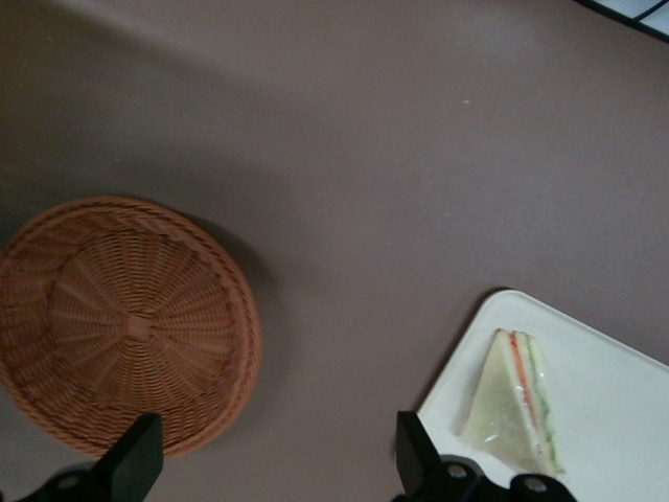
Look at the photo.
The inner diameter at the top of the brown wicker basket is 27cm.
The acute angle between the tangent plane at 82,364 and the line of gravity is 88 degrees.
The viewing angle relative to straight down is 9 degrees.
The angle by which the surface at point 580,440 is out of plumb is 89 degrees.
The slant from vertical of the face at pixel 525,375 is 89 degrees.
